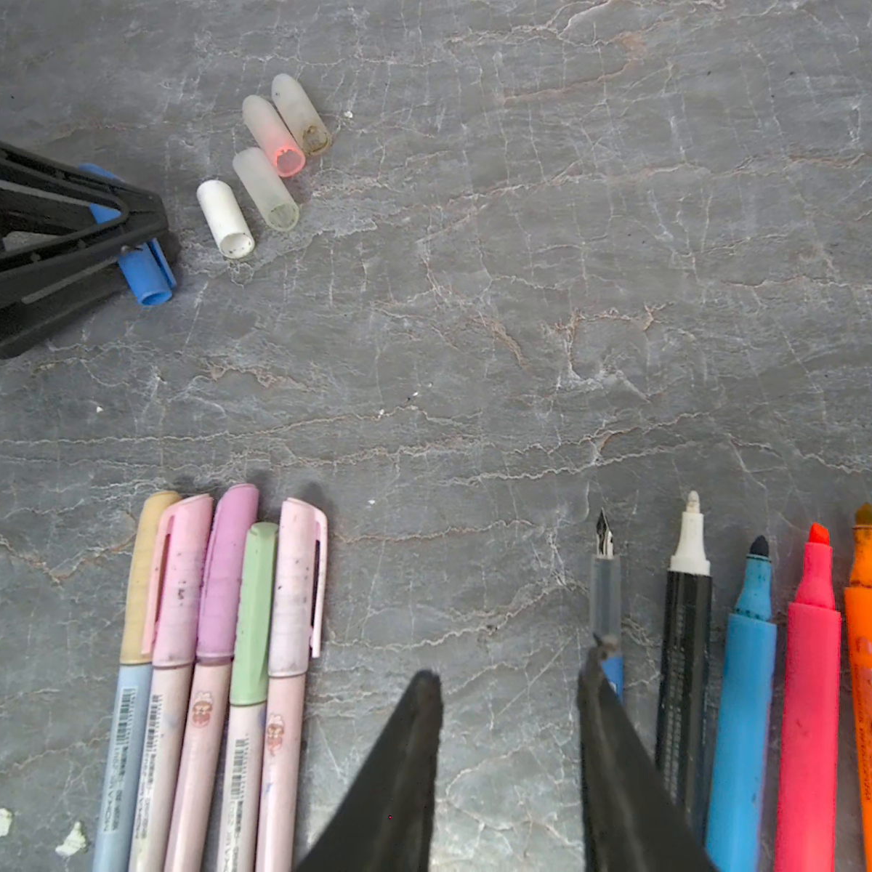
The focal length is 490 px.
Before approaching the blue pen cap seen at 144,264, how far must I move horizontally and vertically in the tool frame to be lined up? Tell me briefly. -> Move 5.9 in left and 2.0 in up.
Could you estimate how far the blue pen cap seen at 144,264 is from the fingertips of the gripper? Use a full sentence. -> The blue pen cap seen at 144,264 is located 8.5 in from the end effector's fingertips.
